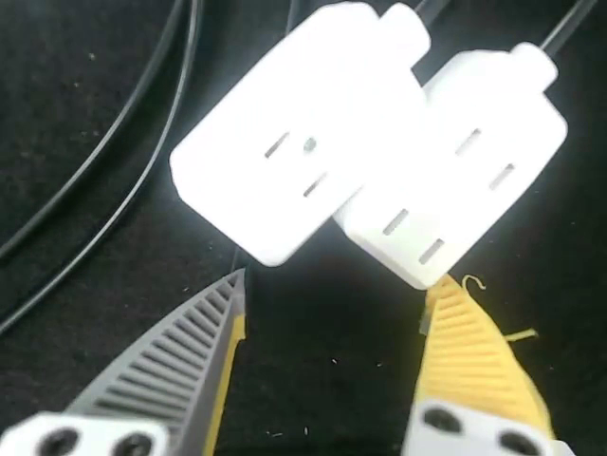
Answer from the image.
Out of pixel (543, 438) and pixel (525, 50), which one is the farther away?
pixel (525, 50)
Where along the depth axis is pixel (243, 236), counting from the camera? In cm, please. No need to be exact.
9 centimeters
Which lies at the greater depth: pixel (370, 370) or pixel (61, 255)?
pixel (370, 370)
Based on this photo, what's the distance between pixel (543, 438) and pixel (80, 71)? In cm, please. No need to be exact.
12 centimeters
How far is pixel (80, 71) from where the picture was taken? In cm, please. No need to be exact.
10 centimeters
Would you say pixel (593, 111) sits under 6 centimeters away from the camera?
no
